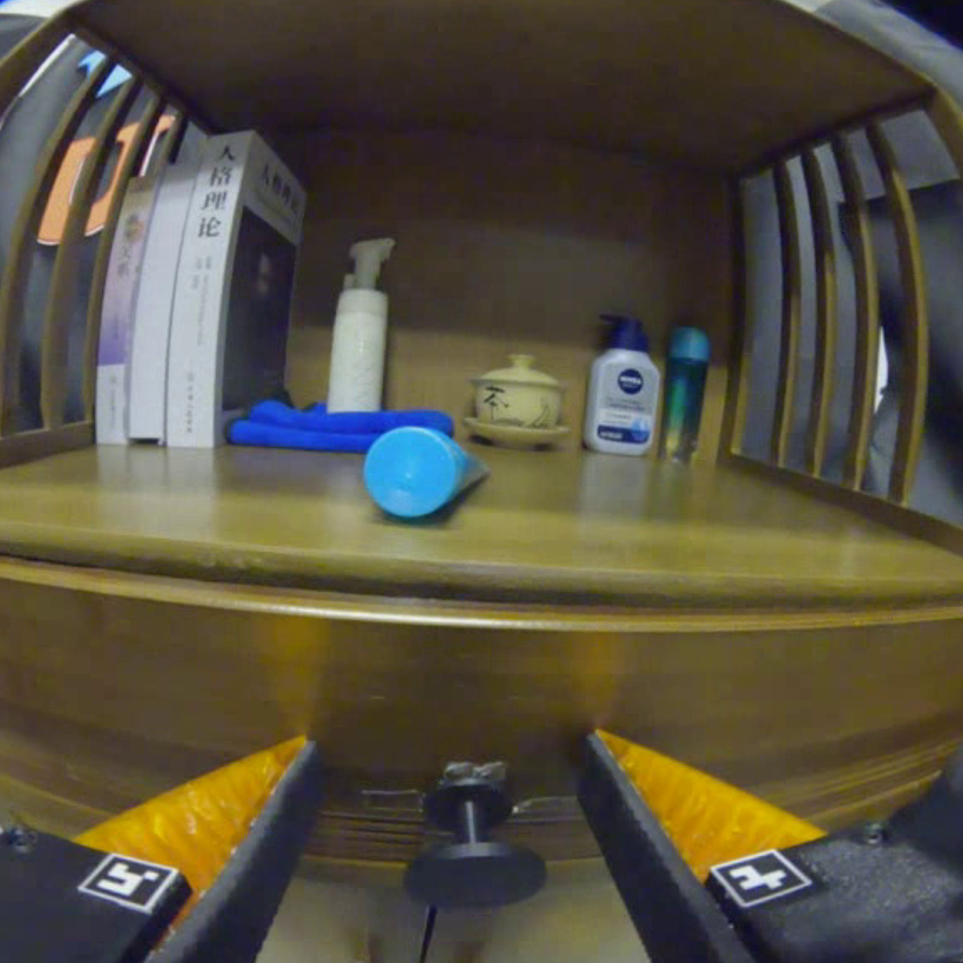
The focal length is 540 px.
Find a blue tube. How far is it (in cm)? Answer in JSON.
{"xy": [418, 465], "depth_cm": 16.9}
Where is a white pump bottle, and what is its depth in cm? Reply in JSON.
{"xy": [360, 311], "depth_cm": 39.6}
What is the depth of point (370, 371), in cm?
41.4
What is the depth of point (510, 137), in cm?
37.6
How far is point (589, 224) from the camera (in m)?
0.41
